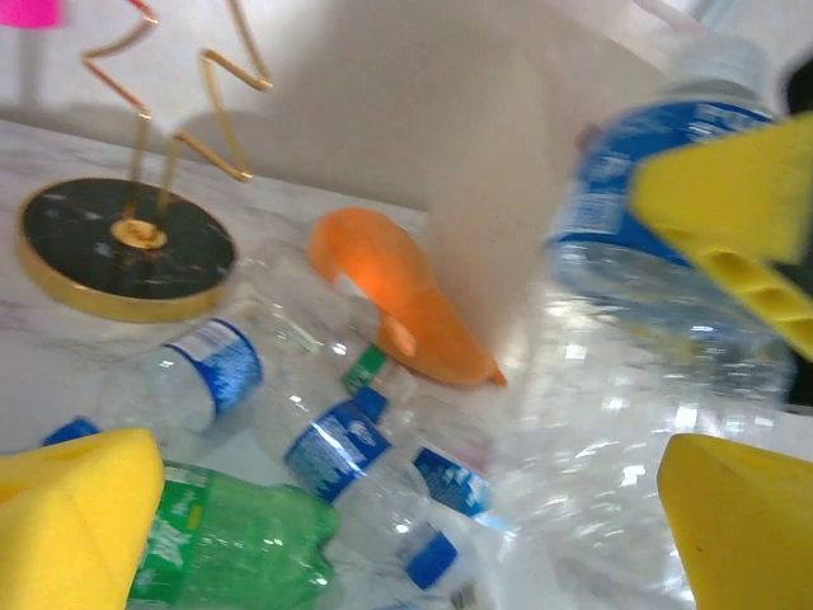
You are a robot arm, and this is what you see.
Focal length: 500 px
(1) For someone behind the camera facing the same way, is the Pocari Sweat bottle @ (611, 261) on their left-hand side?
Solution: no
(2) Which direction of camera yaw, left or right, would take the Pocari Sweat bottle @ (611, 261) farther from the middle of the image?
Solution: left
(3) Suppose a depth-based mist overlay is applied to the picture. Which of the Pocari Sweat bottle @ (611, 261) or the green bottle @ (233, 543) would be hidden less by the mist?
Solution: the Pocari Sweat bottle
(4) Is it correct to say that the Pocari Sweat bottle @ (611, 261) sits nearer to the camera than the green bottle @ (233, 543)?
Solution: yes
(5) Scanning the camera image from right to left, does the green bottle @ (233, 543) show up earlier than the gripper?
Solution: no
